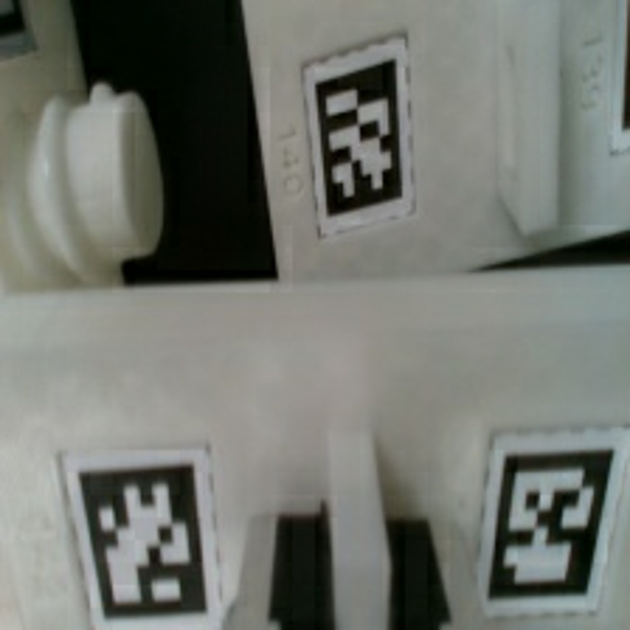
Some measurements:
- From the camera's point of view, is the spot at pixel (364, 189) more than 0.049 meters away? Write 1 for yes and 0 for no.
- 1
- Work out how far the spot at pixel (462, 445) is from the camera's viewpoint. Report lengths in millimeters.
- The spot at pixel (462, 445) sits about 74 millimeters away.
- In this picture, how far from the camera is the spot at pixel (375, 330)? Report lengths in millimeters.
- About 70 millimeters.
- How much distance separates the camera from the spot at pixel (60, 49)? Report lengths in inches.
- About 4.4 inches from the camera.
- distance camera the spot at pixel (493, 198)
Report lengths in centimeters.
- Roughly 11.5 centimeters from the viewpoint.
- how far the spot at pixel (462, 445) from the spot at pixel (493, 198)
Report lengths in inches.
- About 2.1 inches apart.
